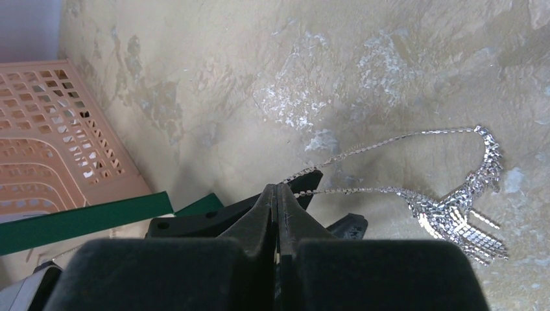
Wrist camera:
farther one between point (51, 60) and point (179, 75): point (51, 60)
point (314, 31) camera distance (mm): 203
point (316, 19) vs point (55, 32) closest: point (316, 19)
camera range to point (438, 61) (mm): 163
